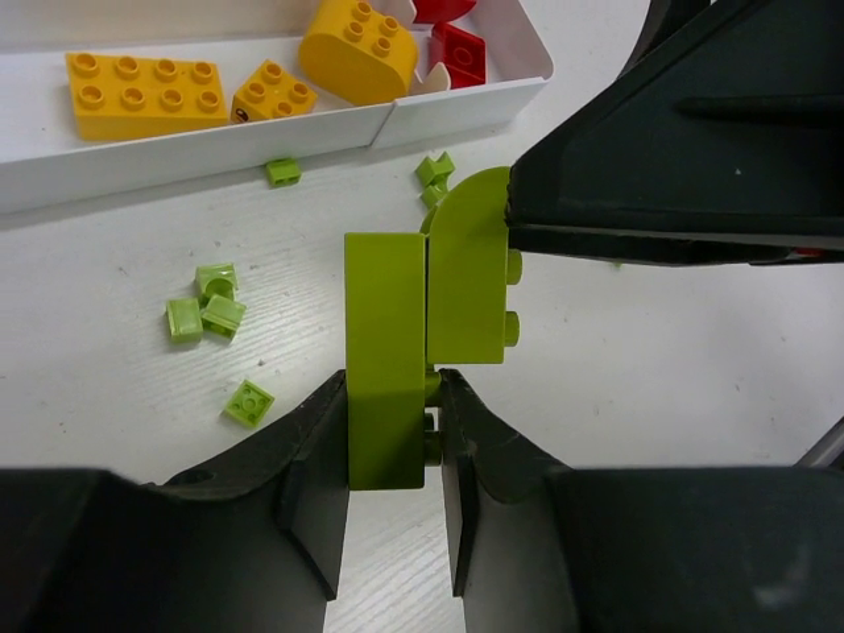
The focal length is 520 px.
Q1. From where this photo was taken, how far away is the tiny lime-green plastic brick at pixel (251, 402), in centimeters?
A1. 22.5

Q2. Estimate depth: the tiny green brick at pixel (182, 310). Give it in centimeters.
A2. 22.1

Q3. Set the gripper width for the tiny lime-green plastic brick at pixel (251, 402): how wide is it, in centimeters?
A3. 1.6

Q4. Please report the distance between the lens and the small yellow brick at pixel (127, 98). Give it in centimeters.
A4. 22.9

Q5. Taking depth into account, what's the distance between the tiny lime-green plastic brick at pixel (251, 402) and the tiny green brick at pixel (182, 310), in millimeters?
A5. 49

